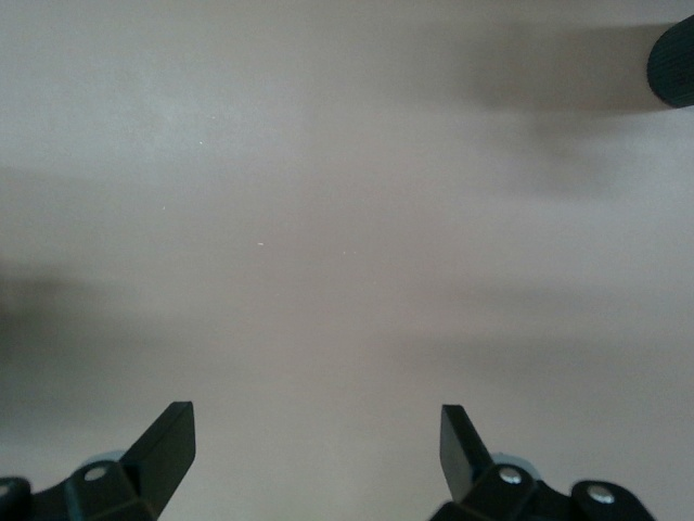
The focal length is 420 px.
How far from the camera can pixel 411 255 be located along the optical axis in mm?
538

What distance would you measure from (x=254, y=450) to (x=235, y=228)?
0.317 metres

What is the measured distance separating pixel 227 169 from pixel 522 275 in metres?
0.398

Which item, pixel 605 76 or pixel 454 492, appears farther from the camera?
pixel 605 76

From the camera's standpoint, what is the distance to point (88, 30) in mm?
496

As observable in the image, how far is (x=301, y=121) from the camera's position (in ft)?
1.675

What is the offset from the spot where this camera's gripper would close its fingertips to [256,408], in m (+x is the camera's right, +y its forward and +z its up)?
(-0.119, 0.418, -0.144)

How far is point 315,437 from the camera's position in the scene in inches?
23.14

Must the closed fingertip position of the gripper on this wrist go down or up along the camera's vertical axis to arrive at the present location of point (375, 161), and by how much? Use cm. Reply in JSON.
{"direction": "up", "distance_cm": 18.4}

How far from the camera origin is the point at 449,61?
0.495 meters

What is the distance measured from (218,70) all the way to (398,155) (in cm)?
24.0

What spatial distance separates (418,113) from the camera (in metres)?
0.506

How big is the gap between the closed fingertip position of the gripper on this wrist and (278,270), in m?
0.392

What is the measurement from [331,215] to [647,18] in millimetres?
434

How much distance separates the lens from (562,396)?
56.9 centimetres

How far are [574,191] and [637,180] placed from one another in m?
0.078

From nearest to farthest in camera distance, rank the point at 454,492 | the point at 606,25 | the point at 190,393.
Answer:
the point at 454,492 → the point at 606,25 → the point at 190,393

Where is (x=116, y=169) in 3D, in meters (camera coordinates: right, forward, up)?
(-0.294, 0.525, 0.116)

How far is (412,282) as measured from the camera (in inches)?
21.42

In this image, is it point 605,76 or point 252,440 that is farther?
point 252,440

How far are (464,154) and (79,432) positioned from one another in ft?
2.138

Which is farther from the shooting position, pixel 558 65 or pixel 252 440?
pixel 252 440

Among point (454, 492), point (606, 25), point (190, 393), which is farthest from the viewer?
point (190, 393)

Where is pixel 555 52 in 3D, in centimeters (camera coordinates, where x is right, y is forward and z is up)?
(24.3, 49.1, 24.7)

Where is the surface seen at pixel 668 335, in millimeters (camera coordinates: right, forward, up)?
(423, 551, -98)

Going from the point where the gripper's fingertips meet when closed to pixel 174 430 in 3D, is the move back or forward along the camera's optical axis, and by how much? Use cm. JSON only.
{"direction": "back", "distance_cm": 3.2}

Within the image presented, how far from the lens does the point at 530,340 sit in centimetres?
55.5
